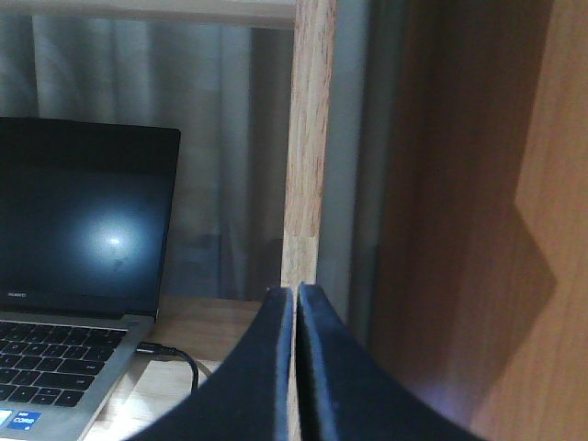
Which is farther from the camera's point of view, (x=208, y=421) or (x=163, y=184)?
(x=163, y=184)

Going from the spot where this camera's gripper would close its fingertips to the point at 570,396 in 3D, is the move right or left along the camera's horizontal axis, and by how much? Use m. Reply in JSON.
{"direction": "right", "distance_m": 0.176}

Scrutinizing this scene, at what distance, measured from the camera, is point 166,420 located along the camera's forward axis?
6.2 centimetres

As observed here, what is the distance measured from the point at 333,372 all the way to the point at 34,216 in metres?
0.53

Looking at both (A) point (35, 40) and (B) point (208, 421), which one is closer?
(B) point (208, 421)

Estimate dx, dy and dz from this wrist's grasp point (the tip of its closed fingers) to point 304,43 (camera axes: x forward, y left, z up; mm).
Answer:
(100, -6, 108)

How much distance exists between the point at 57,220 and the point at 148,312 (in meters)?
0.15

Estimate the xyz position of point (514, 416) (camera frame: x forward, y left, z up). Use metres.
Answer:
(0.345, -0.167, -0.159)

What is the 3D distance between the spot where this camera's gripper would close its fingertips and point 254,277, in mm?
559

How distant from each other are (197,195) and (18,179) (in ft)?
0.68

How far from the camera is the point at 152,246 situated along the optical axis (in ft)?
1.72

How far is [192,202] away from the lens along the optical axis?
2.065 ft

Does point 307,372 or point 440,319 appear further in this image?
point 440,319

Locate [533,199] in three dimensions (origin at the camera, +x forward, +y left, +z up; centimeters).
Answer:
(32.2, -16.9, 0.4)

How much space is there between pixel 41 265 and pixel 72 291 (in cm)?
4.5

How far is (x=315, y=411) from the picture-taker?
0.07m

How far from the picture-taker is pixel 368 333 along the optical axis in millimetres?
731

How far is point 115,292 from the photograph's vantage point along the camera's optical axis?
20.01 inches

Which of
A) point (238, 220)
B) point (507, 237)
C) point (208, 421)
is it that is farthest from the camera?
point (238, 220)

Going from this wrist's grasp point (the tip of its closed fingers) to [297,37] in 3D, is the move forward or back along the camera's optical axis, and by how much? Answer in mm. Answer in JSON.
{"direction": "forward", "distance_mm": 92}

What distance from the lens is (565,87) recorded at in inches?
11.74

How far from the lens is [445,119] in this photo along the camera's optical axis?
18.76 inches

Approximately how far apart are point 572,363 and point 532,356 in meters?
0.03

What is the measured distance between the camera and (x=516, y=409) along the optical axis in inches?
13.42

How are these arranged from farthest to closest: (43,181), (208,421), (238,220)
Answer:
1. (238,220)
2. (43,181)
3. (208,421)

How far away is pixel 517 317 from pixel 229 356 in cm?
30.9

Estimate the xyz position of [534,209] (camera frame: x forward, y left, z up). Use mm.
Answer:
(320, -169, -3)
